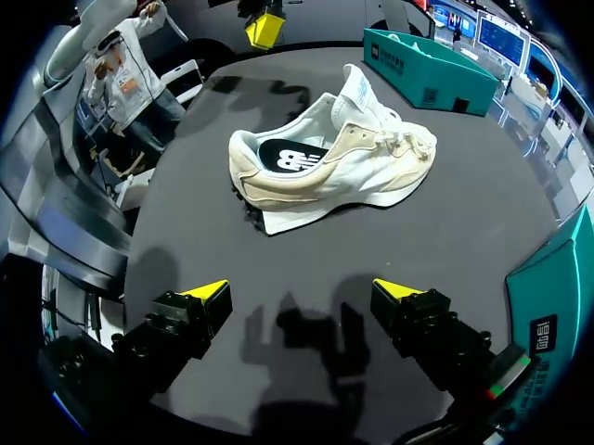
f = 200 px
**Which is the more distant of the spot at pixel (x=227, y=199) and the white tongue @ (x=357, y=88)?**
the spot at pixel (x=227, y=199)

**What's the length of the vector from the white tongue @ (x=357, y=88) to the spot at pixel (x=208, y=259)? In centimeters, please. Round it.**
around 26 cm

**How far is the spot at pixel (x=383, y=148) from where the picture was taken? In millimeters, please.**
around 194 mm

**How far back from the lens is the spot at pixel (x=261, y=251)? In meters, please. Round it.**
around 0.23 m

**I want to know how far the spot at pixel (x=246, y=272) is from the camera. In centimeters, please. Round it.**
around 22 cm

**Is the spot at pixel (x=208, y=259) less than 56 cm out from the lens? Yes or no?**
yes

